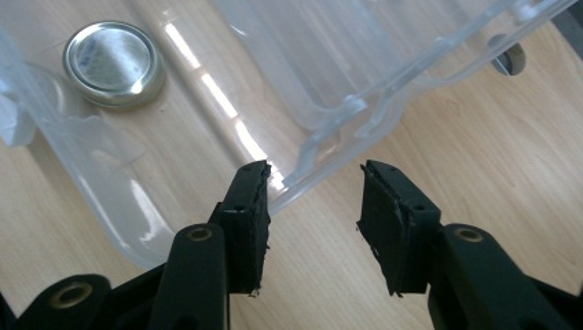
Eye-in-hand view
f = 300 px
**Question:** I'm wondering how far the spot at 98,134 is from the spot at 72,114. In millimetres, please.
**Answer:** Estimated: 27 millimetres.

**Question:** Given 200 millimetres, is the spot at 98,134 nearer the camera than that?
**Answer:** No.

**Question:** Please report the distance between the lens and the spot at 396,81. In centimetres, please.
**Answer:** Close to 30.4 centimetres.

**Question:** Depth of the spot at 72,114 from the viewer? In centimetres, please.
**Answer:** Maybe 24.7 centimetres.

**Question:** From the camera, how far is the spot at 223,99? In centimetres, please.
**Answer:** The depth is 27.1 centimetres.

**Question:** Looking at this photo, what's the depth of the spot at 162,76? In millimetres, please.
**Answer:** About 254 millimetres from the camera.

